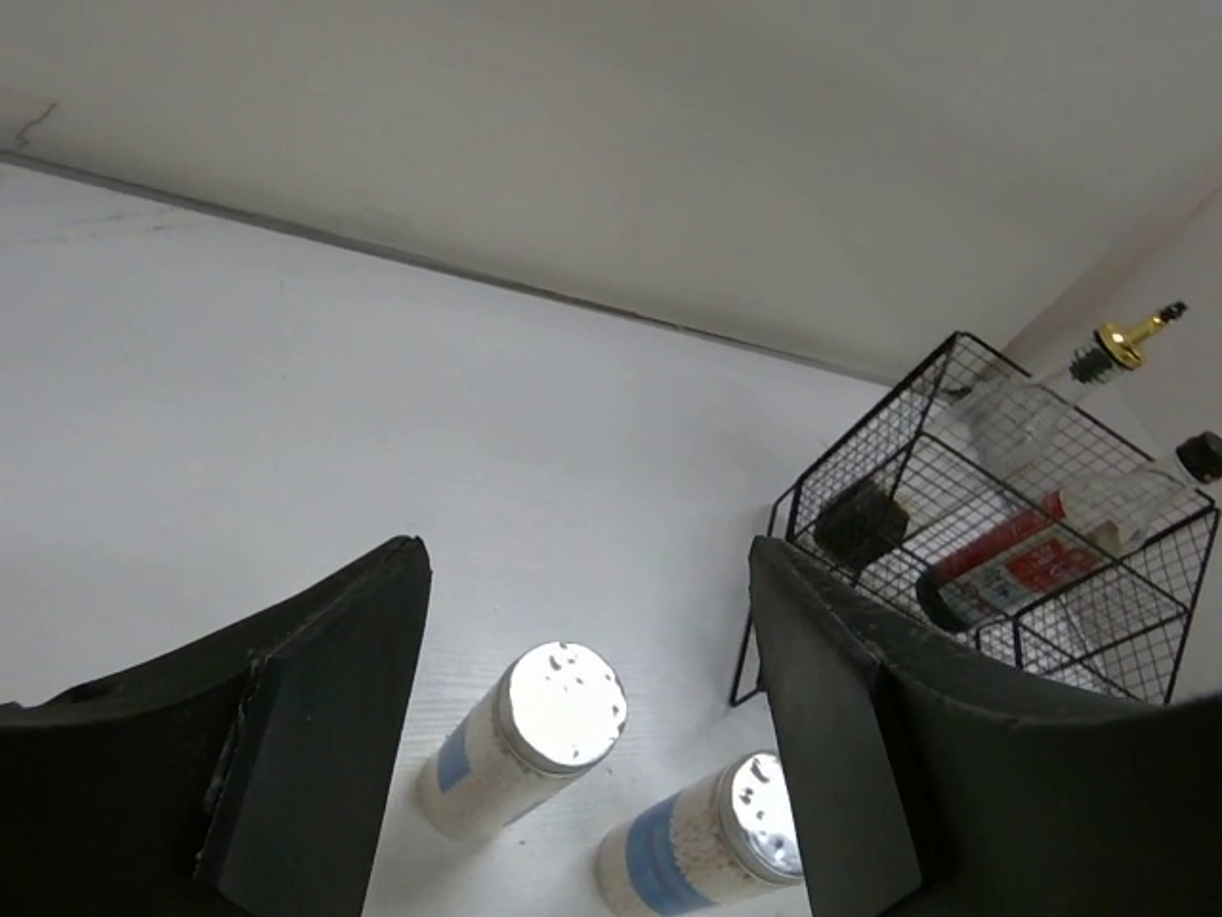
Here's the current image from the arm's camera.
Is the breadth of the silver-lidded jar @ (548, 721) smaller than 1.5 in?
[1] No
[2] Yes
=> 1
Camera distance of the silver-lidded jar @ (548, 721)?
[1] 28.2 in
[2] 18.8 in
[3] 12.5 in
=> 3
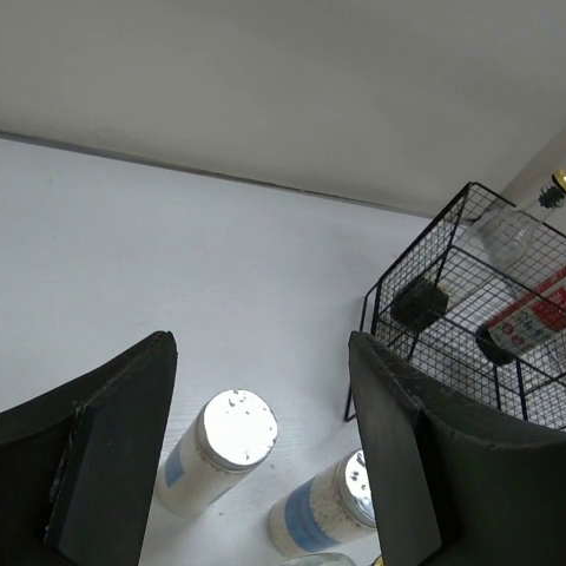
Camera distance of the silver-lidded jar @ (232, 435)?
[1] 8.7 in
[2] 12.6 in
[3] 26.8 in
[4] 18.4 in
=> 2
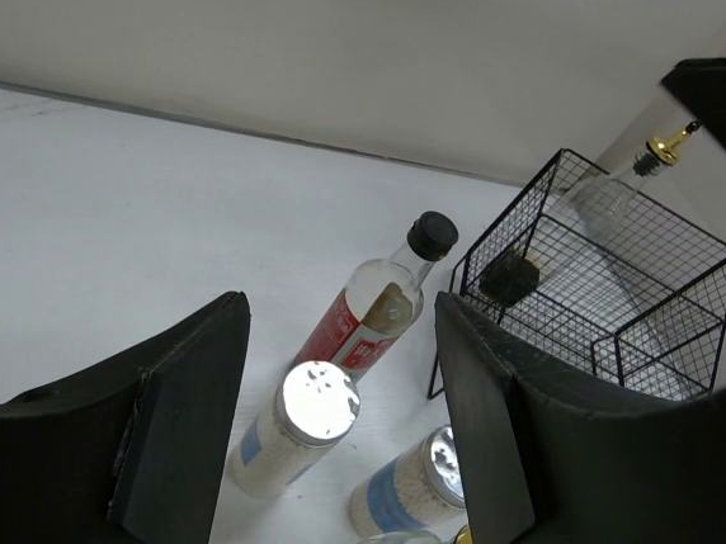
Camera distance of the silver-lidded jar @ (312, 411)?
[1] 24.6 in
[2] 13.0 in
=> 2
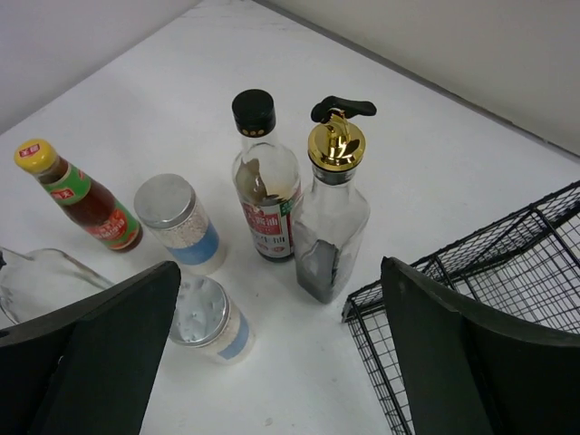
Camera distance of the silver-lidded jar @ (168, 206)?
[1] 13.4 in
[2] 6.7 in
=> 1
